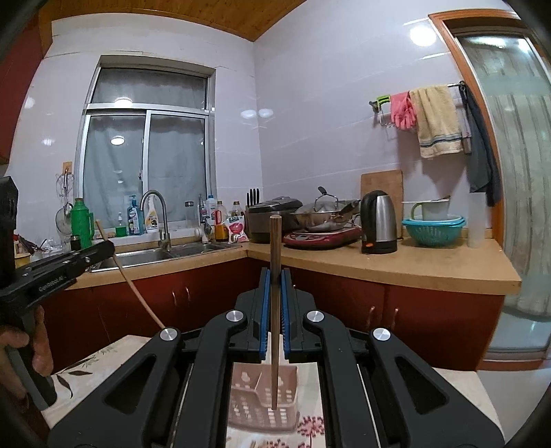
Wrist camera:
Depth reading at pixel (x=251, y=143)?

Estimated at 69.9in.

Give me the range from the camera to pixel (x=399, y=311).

Pixel (x=399, y=311) sits about 19.8in away.

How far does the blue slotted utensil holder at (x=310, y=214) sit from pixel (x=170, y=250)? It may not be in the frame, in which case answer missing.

missing

